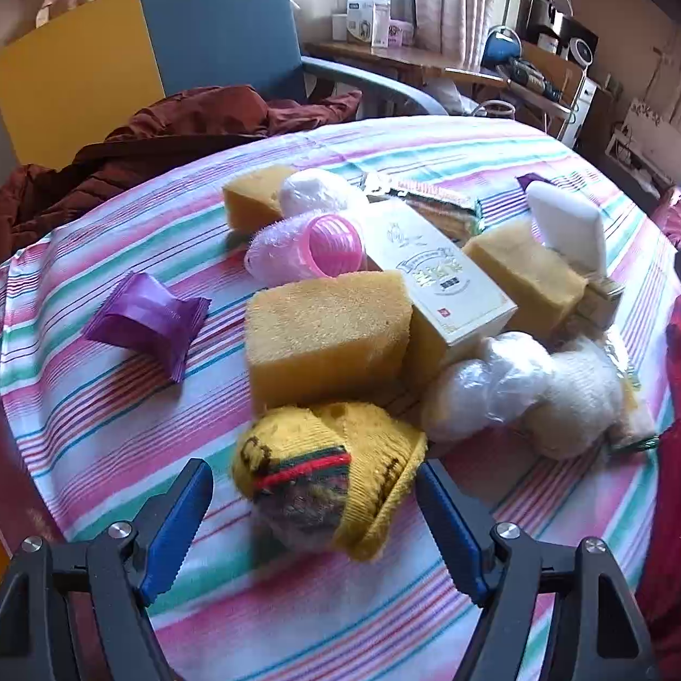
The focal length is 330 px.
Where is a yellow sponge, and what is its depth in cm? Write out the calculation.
Position in the image: (327, 335)
Endpoints: (246, 354), (409, 326)
Span in the image = sqrt((409 - 246)^2 + (354 - 326)^2) = 165 px
True span ≈ 6.4 cm
Distance from the camera = focal length * true span / span in the image = 330 * 6.4 / 165 = 12.8 cm
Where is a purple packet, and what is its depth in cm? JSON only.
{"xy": [149, 318], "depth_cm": 14.9}
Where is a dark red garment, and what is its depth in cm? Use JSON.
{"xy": [159, 140], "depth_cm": 30.5}
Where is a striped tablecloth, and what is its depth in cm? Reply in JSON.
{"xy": [116, 427], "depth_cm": 15.5}
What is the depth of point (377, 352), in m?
0.127
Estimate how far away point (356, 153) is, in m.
0.287
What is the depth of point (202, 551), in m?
0.129
